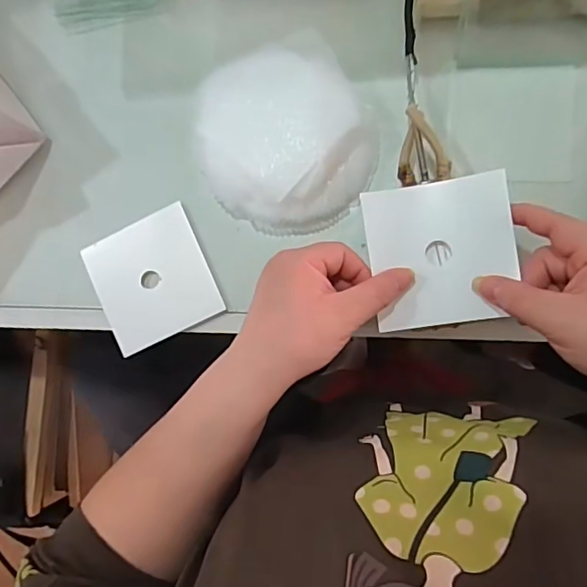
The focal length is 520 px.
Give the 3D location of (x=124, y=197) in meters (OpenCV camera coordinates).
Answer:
(-0.145, -0.082, 0.450)

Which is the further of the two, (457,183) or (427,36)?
(427,36)

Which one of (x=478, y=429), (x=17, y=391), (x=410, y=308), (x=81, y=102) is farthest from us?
(x=17, y=391)

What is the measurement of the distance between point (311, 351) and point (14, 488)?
53.8 cm

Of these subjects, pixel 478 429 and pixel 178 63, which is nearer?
pixel 478 429

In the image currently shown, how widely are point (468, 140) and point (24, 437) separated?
613 millimetres

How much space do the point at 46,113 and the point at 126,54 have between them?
0.09m

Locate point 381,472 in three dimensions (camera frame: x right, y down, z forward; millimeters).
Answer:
(49, 99, 290)

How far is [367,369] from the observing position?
79.4cm

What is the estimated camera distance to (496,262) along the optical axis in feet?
1.12

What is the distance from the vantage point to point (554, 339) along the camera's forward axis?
0.999 ft

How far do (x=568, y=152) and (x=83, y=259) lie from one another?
393 millimetres

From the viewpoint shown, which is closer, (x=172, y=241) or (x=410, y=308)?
(x=410, y=308)

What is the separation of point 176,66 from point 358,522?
0.38 m

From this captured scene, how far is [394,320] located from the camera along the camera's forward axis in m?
0.36

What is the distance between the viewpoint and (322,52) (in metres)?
0.39

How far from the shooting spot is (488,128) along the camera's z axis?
401 millimetres

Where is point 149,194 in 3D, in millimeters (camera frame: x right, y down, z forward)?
(-123, -85, 445)

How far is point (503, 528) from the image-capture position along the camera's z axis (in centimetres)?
25.3

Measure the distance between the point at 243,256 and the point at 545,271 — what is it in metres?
0.22

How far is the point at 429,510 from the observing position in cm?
26.4

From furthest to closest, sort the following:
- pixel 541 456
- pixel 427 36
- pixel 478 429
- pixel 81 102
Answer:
pixel 81 102
pixel 427 36
pixel 478 429
pixel 541 456

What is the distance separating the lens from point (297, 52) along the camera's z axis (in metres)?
0.39
